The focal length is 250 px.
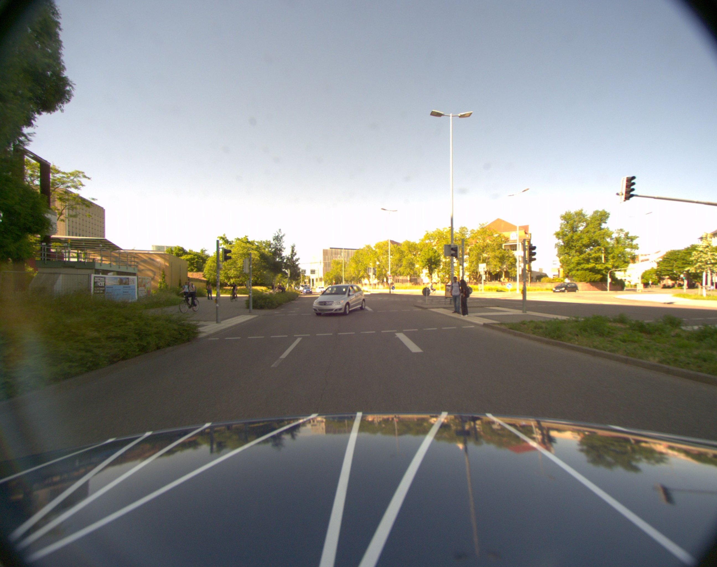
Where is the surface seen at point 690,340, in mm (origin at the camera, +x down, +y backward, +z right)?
(1220, -5675, 7451)

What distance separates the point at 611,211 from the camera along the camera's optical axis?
2958 inches

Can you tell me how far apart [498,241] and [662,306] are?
186 ft

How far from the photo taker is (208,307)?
1738 centimetres

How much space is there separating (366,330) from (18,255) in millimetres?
15151

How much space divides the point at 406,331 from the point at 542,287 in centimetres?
6179

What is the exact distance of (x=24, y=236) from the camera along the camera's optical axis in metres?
9.28

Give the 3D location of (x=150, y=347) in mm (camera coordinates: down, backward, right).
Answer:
(1365, -5596, -4647)

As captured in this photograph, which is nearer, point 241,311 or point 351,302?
point 351,302

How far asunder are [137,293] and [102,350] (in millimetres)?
16276

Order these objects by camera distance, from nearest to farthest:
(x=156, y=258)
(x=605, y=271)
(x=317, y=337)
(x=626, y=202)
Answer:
(x=317, y=337)
(x=626, y=202)
(x=156, y=258)
(x=605, y=271)

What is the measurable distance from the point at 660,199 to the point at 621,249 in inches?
2613

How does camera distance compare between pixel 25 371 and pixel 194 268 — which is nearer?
pixel 25 371

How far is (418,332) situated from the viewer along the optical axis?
852 centimetres

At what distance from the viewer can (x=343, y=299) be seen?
12935 mm

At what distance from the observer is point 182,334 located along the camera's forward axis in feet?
22.4

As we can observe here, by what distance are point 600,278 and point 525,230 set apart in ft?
76.2

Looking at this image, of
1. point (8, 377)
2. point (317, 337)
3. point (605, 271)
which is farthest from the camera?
point (605, 271)

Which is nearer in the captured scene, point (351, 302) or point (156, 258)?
point (351, 302)

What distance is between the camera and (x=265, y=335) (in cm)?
868

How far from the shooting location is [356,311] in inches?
610

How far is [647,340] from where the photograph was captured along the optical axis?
6283 millimetres

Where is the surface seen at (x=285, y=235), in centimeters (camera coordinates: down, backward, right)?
(-429, -2112, -623)
